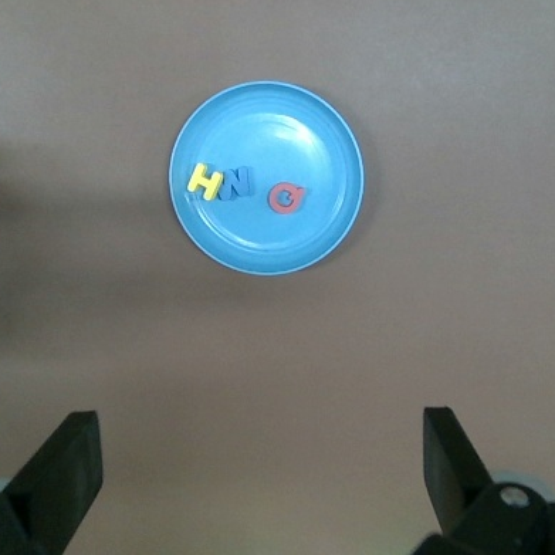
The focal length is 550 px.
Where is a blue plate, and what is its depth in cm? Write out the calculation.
Position in the image: (320, 237)
Edge pixels: (169, 178), (364, 178)
Apparent size = 364 - 169 = 195 px
Physical size ≈ 19.9 cm
Depth = focal length × physical size / apparent size = 550 × 19.9 / 195 = 56.1 cm
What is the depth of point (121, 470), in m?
0.651
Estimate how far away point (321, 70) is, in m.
0.562
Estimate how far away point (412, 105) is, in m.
0.565
